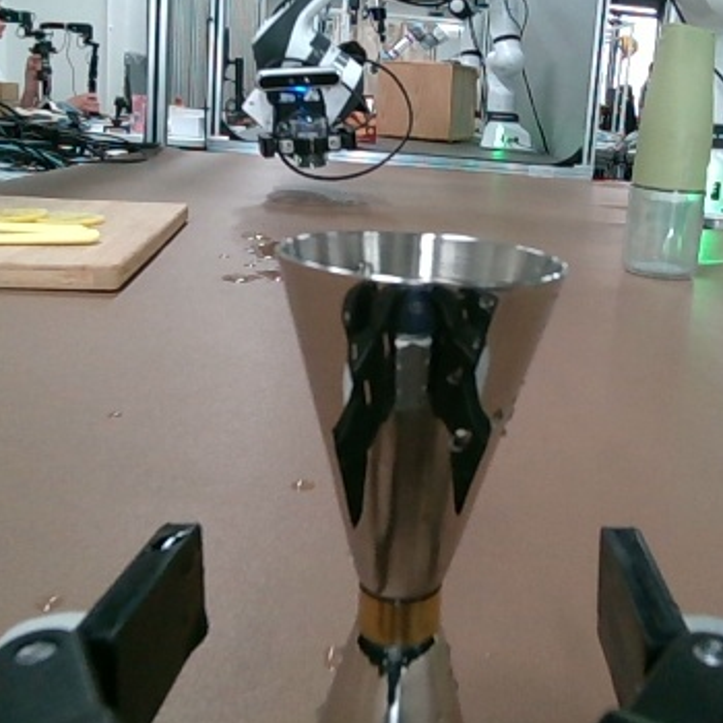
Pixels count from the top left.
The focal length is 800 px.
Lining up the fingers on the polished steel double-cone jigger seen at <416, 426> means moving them 5mm right and 40mm up.
